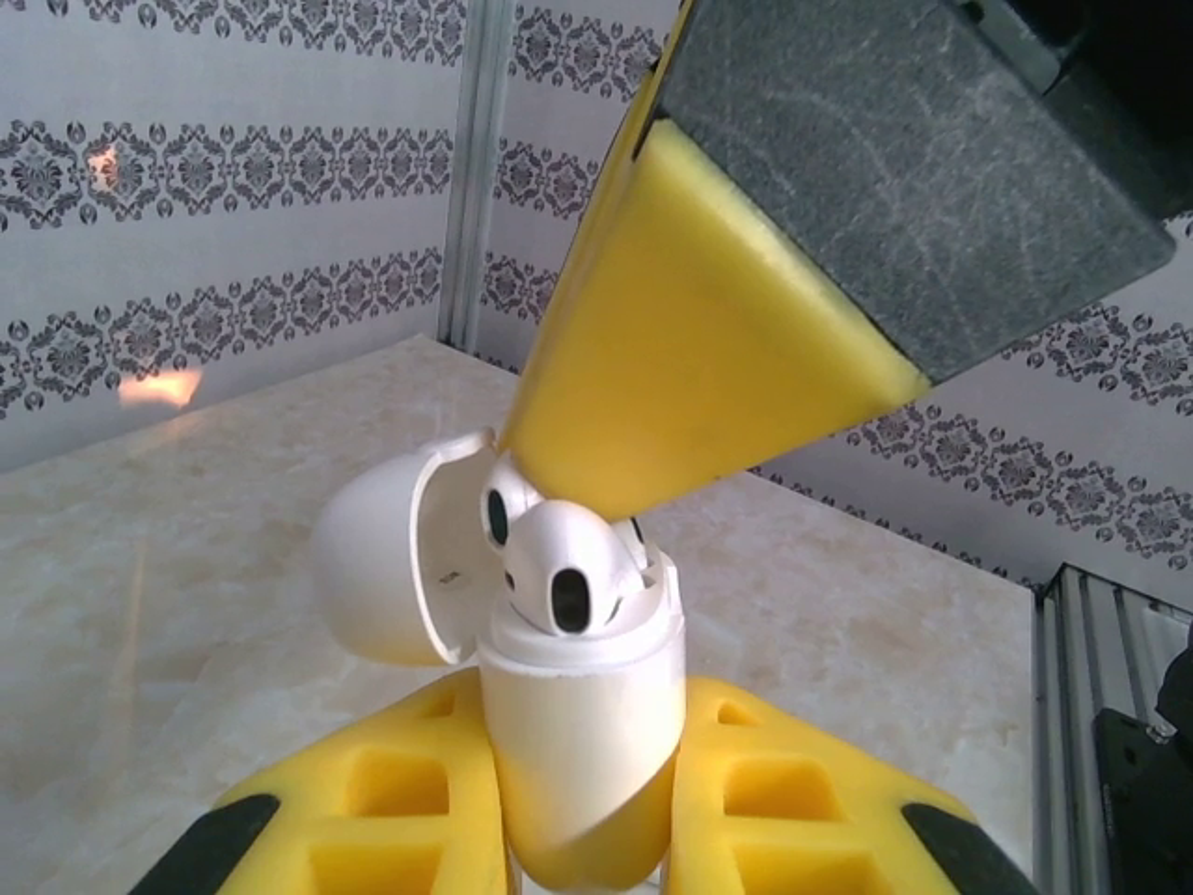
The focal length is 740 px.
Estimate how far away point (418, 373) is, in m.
0.808
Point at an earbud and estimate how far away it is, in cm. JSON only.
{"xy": [569, 567], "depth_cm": 6.8}
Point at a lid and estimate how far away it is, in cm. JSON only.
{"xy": [407, 569], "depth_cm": 6.6}
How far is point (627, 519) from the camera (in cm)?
8.3
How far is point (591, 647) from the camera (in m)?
0.067
